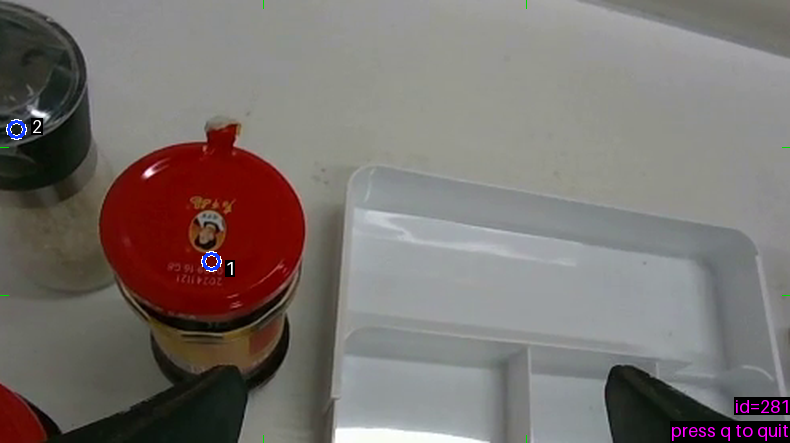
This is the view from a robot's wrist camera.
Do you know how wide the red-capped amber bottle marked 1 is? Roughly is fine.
6 centimeters.
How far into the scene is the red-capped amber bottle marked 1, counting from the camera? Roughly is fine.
20 centimeters.
